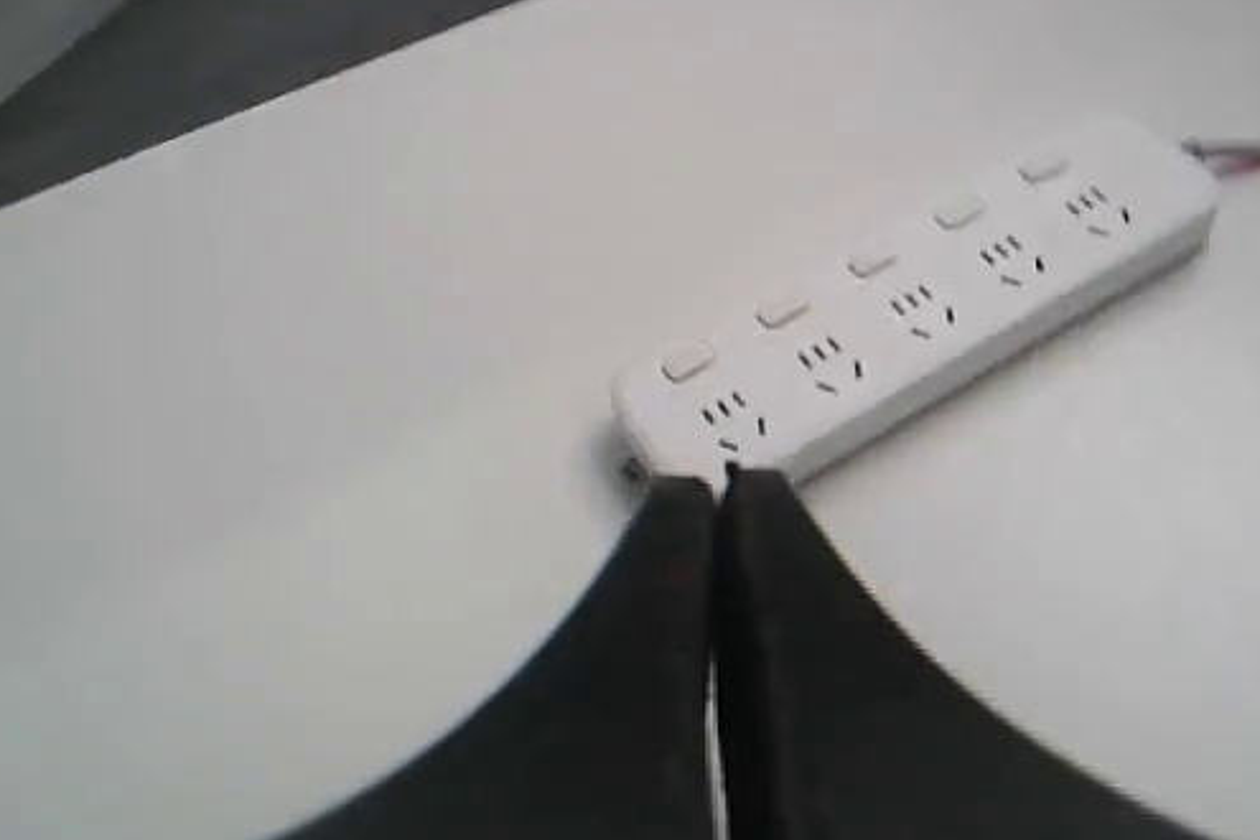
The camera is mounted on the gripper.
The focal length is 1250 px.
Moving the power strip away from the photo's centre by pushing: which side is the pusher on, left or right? left
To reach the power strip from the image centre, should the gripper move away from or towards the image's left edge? away from
